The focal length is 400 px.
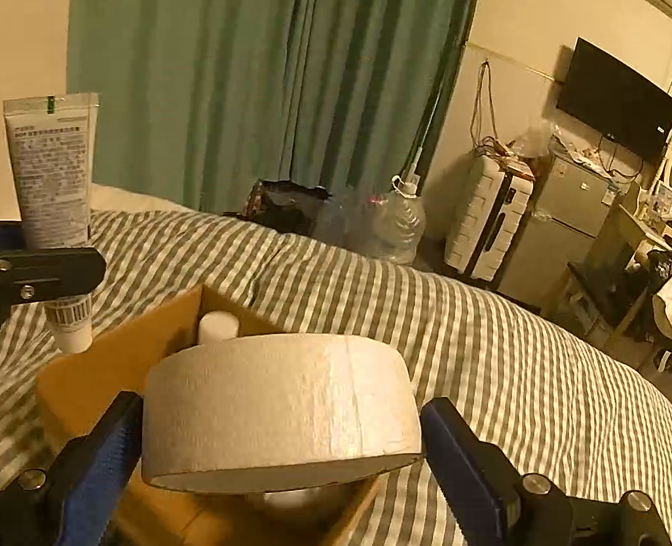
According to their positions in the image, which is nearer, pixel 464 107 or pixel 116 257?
pixel 116 257

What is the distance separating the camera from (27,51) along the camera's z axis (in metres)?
0.54

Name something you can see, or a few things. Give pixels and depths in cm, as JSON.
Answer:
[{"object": "grey-and-white checked cover", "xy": [514, 348], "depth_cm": 48.3}, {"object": "white bottle", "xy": [218, 325], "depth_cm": 33.1}, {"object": "box", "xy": [89, 381], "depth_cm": 26.1}]

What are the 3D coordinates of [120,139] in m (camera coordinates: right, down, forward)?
(-0.637, -0.414, 1.054)

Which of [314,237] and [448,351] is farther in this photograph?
[314,237]

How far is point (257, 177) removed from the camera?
2181 millimetres

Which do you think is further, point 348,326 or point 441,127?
point 441,127

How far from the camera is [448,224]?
2.35 m

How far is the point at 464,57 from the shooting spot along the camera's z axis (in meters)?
1.91

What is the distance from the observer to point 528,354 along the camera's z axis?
0.50 m

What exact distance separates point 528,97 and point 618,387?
6.062ft

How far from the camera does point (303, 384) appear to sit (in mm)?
87

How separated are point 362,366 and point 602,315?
1666 mm

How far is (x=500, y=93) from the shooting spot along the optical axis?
1.94 metres

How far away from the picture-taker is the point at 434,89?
2094mm

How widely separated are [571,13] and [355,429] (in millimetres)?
2466

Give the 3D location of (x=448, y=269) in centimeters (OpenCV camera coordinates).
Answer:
(59.7, -2.2, 209.3)

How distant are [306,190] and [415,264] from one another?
821 millimetres
